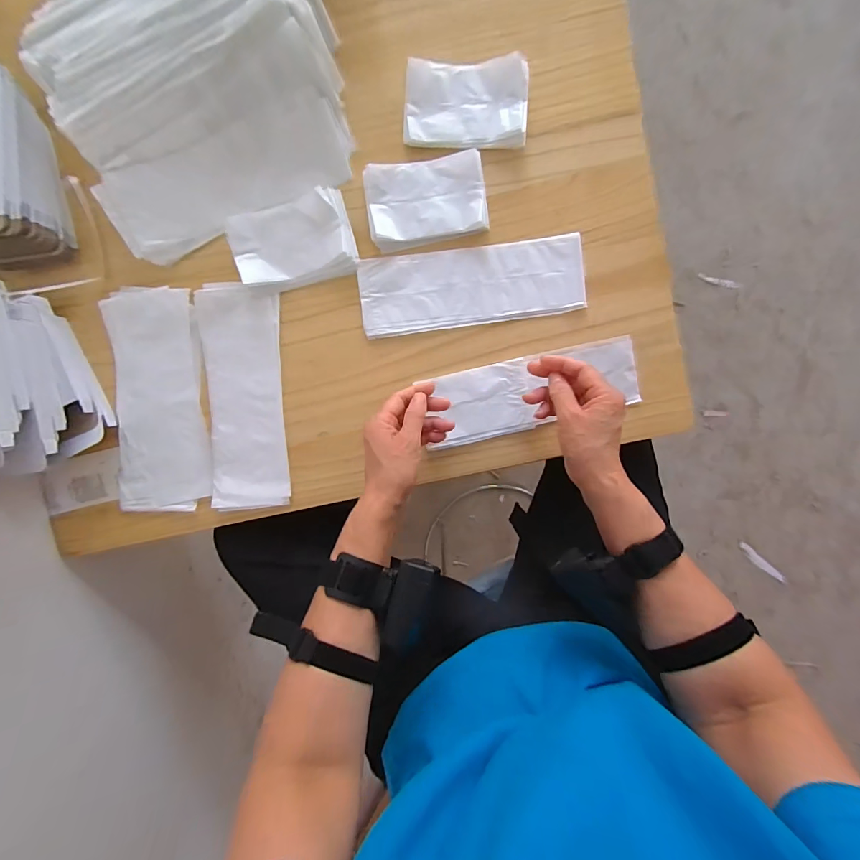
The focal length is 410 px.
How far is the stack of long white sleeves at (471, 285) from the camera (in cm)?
47.0
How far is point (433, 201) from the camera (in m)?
0.45
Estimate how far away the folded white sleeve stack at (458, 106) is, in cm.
44.6
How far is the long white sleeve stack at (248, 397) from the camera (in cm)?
48.5
